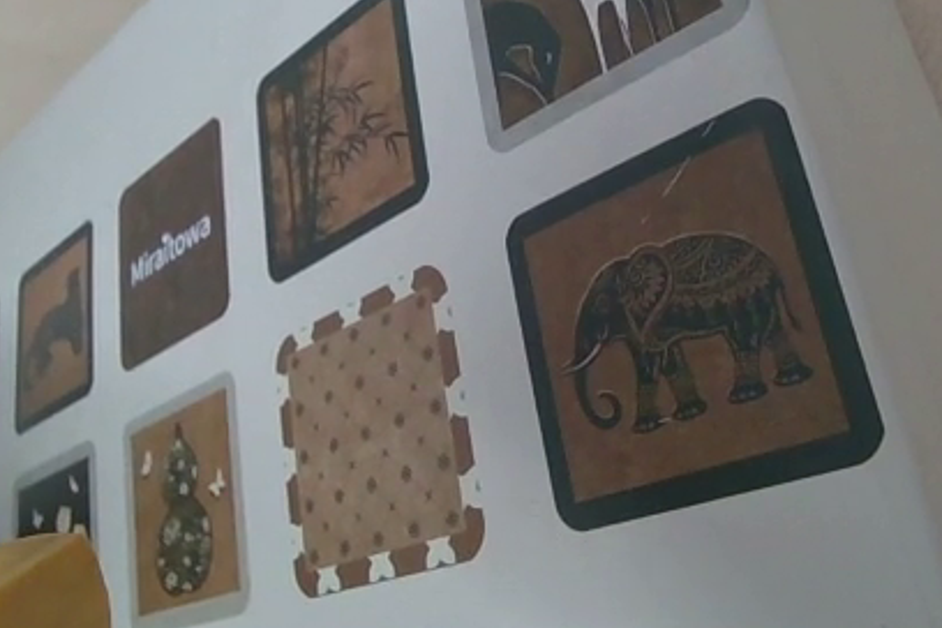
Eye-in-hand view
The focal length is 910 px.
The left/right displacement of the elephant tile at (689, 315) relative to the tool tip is 1.3 cm right.
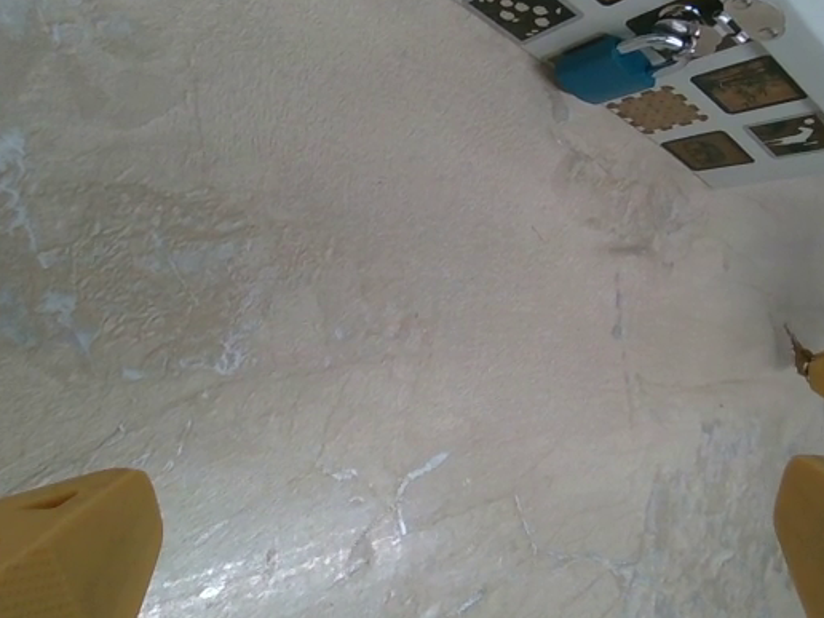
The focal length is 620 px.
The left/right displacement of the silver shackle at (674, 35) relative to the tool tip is 6.4 cm right.
